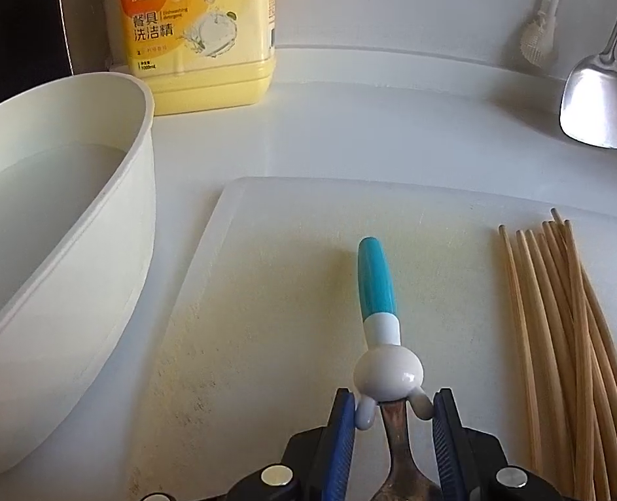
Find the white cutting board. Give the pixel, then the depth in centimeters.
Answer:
(277, 256), 20.1 centimeters

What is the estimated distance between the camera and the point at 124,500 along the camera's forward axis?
0.402 feet

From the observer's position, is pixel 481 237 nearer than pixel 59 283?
No

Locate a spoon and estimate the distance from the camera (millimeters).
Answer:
(378, 282), 154 millimeters

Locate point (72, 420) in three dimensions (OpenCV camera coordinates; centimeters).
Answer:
(-11.2, 7.0, 14.8)

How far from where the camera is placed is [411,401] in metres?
0.116

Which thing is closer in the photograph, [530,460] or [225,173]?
[530,460]

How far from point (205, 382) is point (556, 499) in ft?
0.434

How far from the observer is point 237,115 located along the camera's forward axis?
343mm

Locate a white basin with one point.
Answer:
(2, 269)

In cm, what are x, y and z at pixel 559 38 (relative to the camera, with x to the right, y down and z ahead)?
(24.7, -23.9, 32.3)

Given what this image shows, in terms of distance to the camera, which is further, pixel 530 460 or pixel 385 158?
pixel 385 158

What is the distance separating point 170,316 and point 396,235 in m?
0.123

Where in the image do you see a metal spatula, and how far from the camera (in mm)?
(600, 105), 294 mm

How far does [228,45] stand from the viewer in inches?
12.10

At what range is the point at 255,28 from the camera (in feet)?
0.991

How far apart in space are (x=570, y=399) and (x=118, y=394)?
19.6 centimetres

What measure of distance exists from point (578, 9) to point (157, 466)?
0.504 metres

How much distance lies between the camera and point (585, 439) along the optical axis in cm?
11.2

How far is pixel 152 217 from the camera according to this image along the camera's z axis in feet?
0.673

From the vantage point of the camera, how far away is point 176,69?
31.6cm
